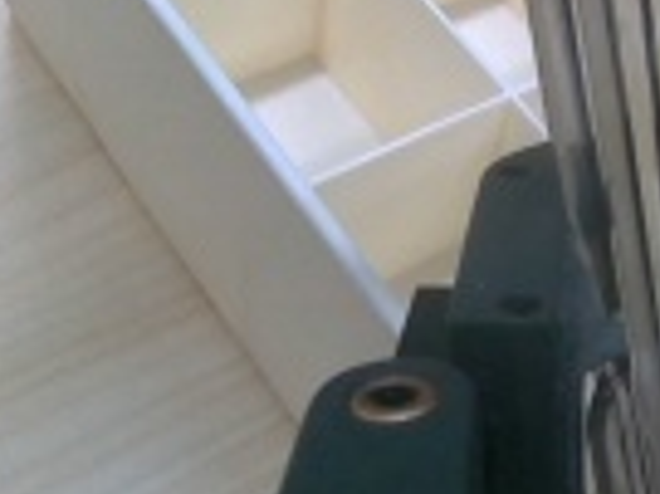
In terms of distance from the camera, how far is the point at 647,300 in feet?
0.271

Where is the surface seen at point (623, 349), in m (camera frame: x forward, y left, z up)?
(0.084, -0.024, -0.008)

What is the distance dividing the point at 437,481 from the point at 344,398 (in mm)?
11

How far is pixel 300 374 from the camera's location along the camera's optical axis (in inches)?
7.39

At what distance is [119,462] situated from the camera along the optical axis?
0.676ft

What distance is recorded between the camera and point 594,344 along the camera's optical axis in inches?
3.33

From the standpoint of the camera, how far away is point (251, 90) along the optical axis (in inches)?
10.02

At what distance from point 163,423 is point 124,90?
61mm

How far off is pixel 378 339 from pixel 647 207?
59mm

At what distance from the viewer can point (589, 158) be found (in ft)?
0.259

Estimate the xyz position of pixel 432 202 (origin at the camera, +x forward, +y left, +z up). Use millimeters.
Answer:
(209, -20, 9)

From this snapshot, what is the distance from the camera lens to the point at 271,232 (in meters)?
0.164

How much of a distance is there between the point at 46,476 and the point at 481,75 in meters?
0.105

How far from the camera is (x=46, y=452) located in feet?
0.675

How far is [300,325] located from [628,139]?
0.102 metres

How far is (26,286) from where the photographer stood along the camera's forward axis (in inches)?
8.79

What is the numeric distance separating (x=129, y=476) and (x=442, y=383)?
0.464ft

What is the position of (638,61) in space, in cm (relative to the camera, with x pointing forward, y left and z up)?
(7.6, -2.3, 1.4)
